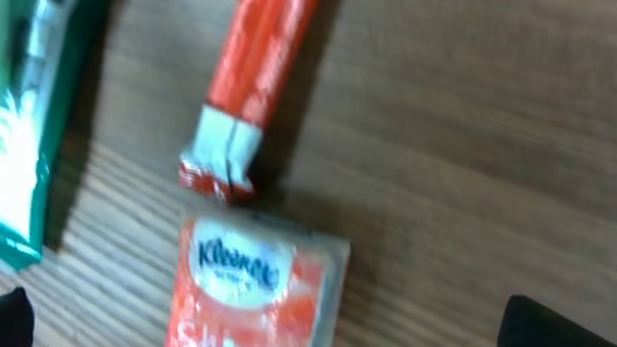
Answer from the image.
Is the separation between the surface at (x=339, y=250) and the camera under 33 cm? Yep
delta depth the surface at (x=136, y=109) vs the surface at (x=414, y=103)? About 3.7 cm
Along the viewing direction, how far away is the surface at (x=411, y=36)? About 15.5 cm
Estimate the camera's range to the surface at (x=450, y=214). About 15.7 cm
